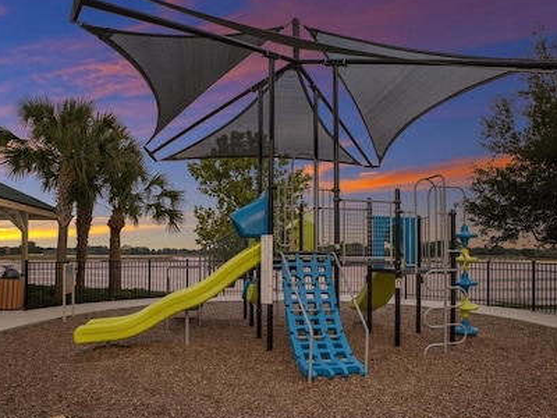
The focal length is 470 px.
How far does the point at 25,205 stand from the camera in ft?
57.0

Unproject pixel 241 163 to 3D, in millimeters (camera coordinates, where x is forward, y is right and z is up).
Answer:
(21726, -1694, 2027)

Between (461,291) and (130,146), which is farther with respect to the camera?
(130,146)

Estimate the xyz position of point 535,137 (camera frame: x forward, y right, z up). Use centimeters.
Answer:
(1535, 818, 225)

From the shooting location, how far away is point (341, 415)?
5.02m

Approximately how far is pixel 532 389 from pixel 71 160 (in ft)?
50.2

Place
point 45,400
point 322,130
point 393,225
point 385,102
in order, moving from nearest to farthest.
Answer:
1. point 45,400
2. point 393,225
3. point 385,102
4. point 322,130

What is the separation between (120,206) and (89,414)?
14.6 metres

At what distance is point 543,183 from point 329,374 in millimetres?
11090

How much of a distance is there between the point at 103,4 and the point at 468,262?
7.92m

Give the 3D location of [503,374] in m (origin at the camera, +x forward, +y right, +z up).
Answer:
(6.88, 3.33, -2.45)

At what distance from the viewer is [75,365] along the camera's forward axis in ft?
23.6

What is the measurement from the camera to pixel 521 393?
5.93 m

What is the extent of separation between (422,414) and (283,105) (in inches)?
389

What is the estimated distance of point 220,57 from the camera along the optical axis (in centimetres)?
1077

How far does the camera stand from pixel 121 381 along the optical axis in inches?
251

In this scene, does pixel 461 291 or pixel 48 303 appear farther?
pixel 48 303

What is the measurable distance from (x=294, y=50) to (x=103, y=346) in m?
7.35

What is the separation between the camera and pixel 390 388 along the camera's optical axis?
20.0ft

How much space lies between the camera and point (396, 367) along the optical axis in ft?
23.8

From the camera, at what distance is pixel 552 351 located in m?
8.43

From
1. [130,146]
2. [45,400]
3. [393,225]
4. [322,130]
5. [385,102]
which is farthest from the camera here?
[130,146]
